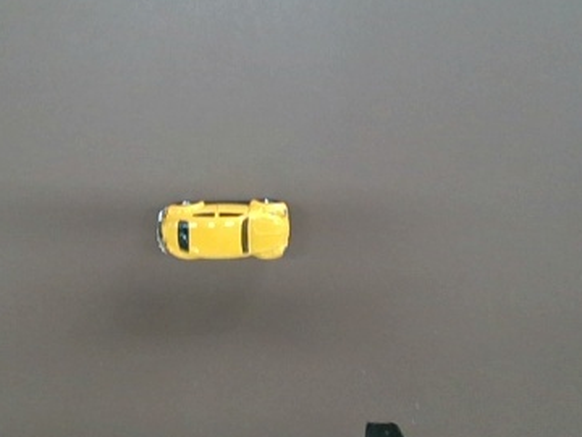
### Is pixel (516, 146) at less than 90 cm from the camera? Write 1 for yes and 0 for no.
1

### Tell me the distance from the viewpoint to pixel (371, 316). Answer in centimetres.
56.5 cm

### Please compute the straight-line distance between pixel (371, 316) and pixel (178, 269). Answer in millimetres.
174 mm

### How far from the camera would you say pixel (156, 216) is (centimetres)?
52.5 cm

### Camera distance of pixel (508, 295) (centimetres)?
57.3 cm

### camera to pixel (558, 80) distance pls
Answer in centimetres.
53.3 cm

